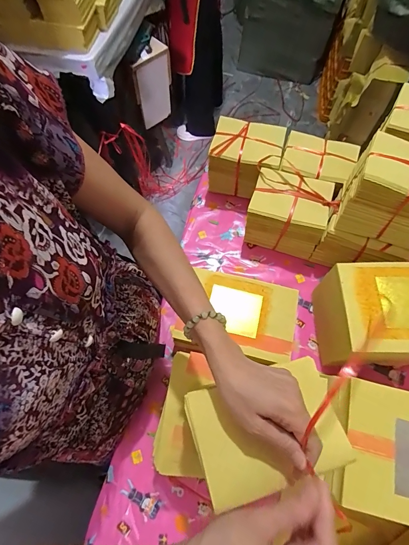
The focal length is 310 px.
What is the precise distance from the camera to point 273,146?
70.8 cm

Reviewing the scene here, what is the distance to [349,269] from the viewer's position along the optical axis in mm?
555

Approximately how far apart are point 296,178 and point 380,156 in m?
0.170

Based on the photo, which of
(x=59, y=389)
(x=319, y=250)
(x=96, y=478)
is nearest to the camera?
(x=59, y=389)

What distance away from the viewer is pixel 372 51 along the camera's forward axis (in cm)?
133.7

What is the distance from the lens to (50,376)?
26.7 cm

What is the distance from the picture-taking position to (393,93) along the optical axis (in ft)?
4.023

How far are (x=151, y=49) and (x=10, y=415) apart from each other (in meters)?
1.465

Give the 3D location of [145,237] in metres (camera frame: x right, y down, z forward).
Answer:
(-0.073, -0.043, 0.380)

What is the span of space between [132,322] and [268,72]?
218.9cm

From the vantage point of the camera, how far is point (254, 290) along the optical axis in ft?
2.138

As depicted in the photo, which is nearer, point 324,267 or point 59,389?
point 59,389

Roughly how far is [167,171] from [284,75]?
104.4cm

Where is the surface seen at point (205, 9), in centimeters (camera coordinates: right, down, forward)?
(0.3, -122.3, 143.5)

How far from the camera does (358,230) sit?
0.608 m

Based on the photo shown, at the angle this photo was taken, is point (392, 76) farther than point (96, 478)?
Yes

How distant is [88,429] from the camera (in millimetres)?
438

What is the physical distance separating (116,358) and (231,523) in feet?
0.840

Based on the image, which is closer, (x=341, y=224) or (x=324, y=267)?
(x=341, y=224)

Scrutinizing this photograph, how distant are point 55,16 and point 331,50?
165.2 cm

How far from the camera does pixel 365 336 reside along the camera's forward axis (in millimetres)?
506

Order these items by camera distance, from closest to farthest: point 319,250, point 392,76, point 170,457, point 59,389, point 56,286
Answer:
point 56,286, point 59,389, point 170,457, point 319,250, point 392,76

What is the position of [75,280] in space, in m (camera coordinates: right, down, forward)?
(-0.115, 0.007, 0.274)
